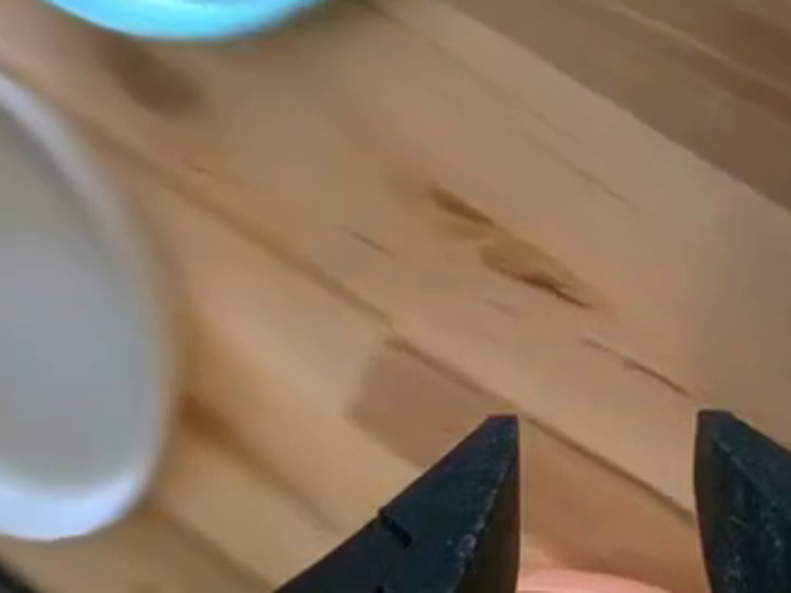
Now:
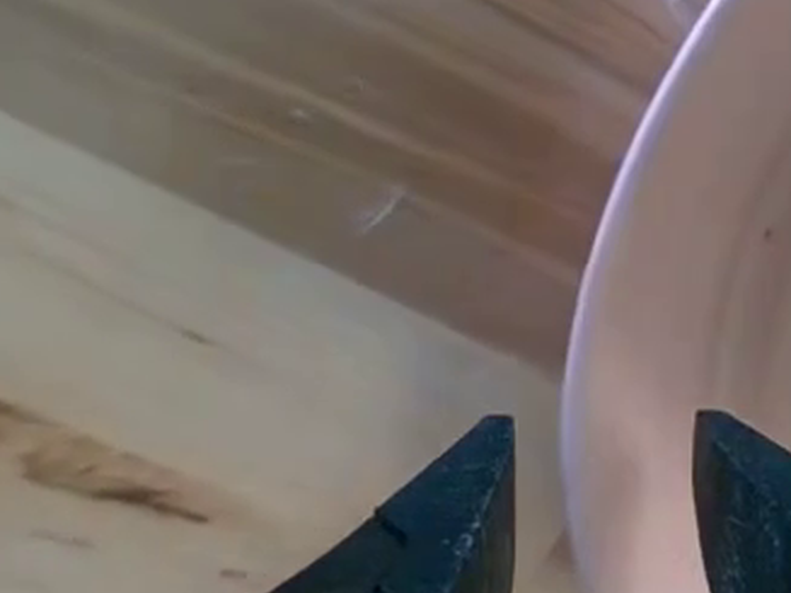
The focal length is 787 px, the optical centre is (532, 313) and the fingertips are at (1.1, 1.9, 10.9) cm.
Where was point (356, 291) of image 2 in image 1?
[695, 160]
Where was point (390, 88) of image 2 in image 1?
[735, 34]
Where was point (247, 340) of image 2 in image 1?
[628, 188]
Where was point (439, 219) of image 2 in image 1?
[749, 113]
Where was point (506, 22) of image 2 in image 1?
out of view
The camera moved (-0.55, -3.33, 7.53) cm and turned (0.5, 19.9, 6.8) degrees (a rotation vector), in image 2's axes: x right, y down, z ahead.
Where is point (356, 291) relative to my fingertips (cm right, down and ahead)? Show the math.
Match in image 1: (695, 160)
Lens distortion: small
Without the rotation = (695, 160) rotated by (-0.5, -19.9, -6.8) degrees = (400, 166)
Shift in y = 166 - 291 = -125 px
Pixels from centre = 166 - 313 = -147 px
Depth = (focal length * move down - pixels from centre * move ahead) / shift = (787 * (-3.33) - (-147) * 7.53) / (-125) = (-2620.71 - (-1106.91)) / (-125) = -1513.8 / (-125) = 12.1 cm
Right of the camera = (x - centre x) * depth / focal length = (356 - 532) * 12.1 / 787 = -2.7 cm
Down from the camera = (y - centre y) * depth / focal length = (291 - 313) * 12.1 / 787 = -0.3 cm
Offset = (right, down, depth) - fingertips = (-2.7, -0.3, 12.1) - (1.1, 1.9, 10.9) = (-3.8, -2.2, 1.2) cm
Between the fingers? no
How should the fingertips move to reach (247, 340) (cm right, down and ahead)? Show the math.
Match in image 1: (628, 188)
Lens distortion: small
Without the rotation = (628, 188) rotated by (-0.5, -19.9, -6.8) degrees = (336, 198)
Shift in y = 198 - 340 = -142 px
Pixels from centre = 198 - 313 = -115 px
Depth = (focal length * move down - pixels from centre * move ahead) / shift = (787 * (-3.33) - (-115) * 7.53) / (-142) = (-2620.71 - (-865.95)) / (-142) = -1754.76 / (-142) = 12.4 cm
Right of the camera = (x - centre x) * depth / focal length = (247 - 532) * 12.4 / 787 = -4.5 cm
Down from the camera = (y - centre y) * depth / focal length = (340 - 313) * 12.4 / 787 = 0.4 cm
Offset = (right, down, depth) - fingertips = (-4.5, 0.4, 12.4) - (1.1, 1.9, 10.9) = (-5.6, -1.5, 1.5) cm
Between the fingers? no
